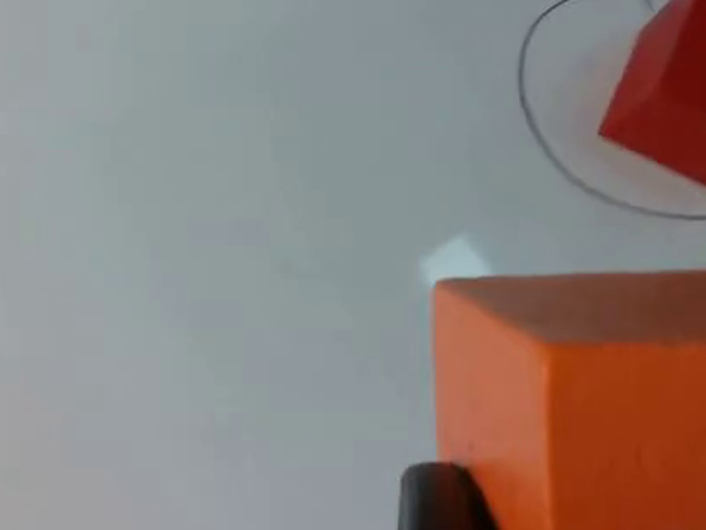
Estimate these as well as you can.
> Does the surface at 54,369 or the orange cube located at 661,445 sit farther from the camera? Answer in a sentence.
In terms of distance to the camera, between the surface at 54,369 and the orange cube located at 661,445 the larger belongs to the surface at 54,369.
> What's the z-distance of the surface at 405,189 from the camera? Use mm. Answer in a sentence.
The camera sees the surface at 405,189 at a depth of 386 mm.
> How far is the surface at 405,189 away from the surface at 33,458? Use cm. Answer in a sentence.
The vector from the surface at 405,189 to the surface at 33,458 has a length of 15.9 cm.
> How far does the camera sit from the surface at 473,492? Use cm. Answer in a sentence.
Seen from the camera, the surface at 473,492 lies at a depth of 11.2 cm.
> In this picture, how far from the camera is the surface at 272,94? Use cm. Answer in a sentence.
Seen from the camera, the surface at 272,94 lies at a depth of 38.9 cm.
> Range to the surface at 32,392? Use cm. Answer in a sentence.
Seen from the camera, the surface at 32,392 lies at a depth of 35.3 cm.
